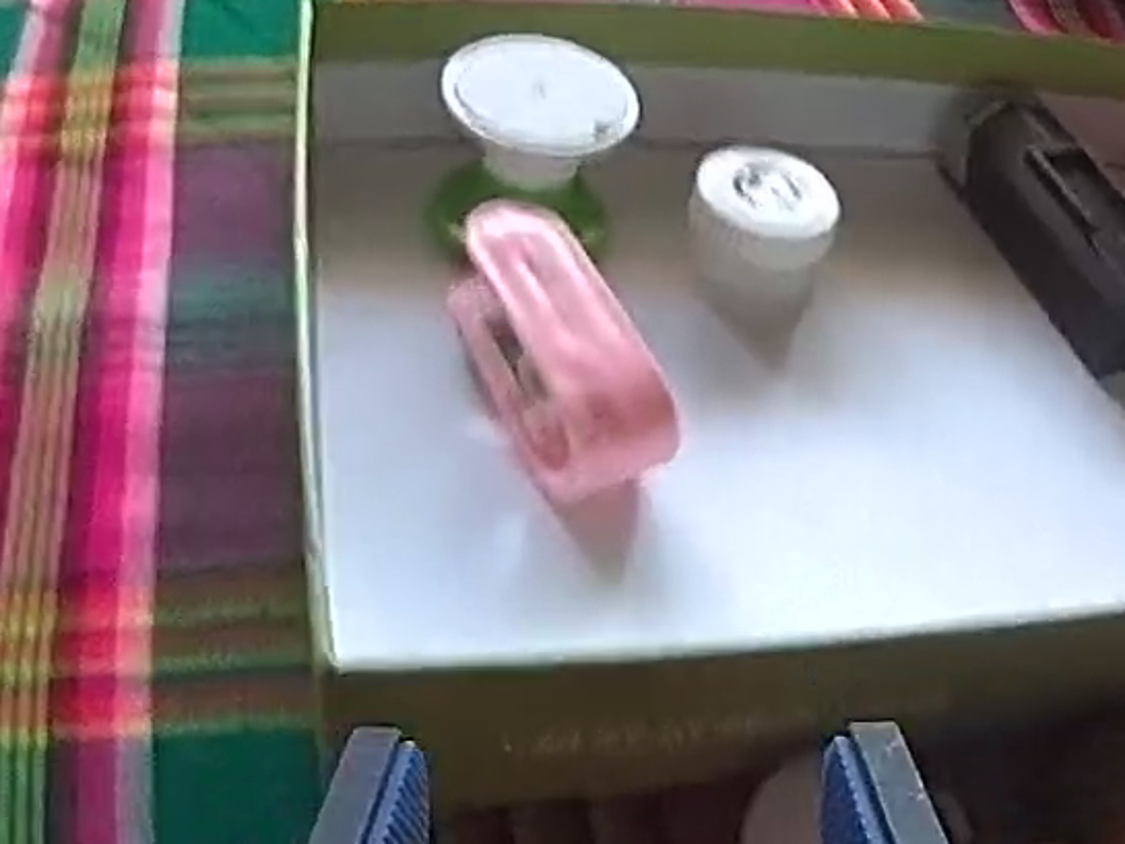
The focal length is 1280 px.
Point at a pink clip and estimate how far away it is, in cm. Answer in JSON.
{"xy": [568, 370], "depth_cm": 18.4}
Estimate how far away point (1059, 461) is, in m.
0.220
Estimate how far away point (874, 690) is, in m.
0.150
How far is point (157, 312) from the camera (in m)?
0.212
